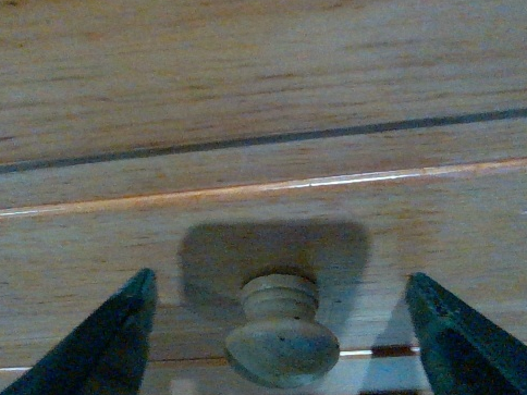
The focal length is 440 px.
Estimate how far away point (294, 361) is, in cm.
9.2
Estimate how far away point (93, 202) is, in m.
0.089
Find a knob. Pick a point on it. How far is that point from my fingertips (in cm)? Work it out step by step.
Where the fingertips would meet: at (278, 287), depth ≈ 10.2 cm
Knob: at (282, 349), depth ≈ 9.1 cm
Ahead = object depth − fingertip depth = 9.1 − 10.2 = -1.1 cm
Right of the fingertips ≈ 0.0 cm
Down from the fingertips ≈ 1.1 cm
Distance = √(ahead² + right² + down²) = √((-1.1)² + 0.0² + 1.1²) = 1.6 cm
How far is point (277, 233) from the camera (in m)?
0.094
